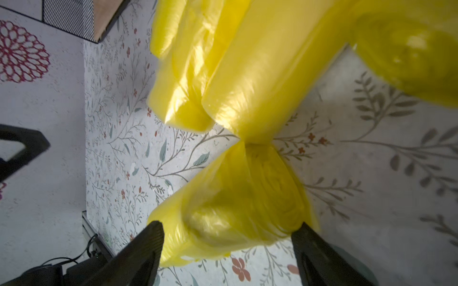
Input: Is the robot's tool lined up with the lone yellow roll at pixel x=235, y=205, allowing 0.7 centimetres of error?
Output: no
